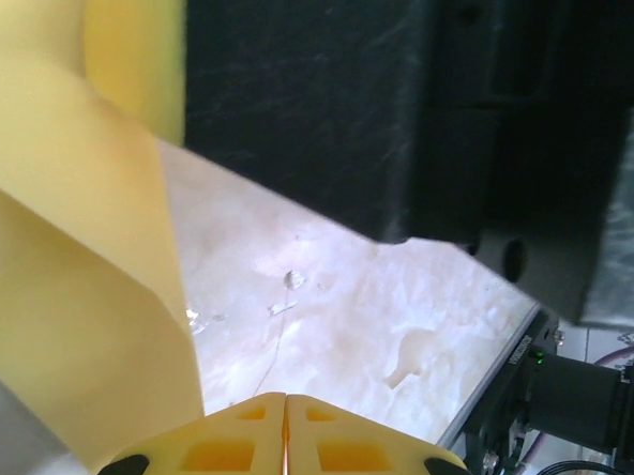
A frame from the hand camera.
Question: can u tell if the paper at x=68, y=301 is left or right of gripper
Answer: left

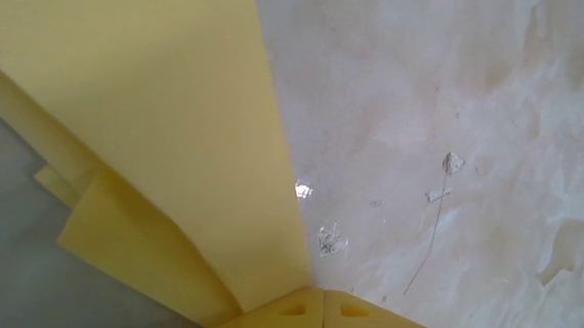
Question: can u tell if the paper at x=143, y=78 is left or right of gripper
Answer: left

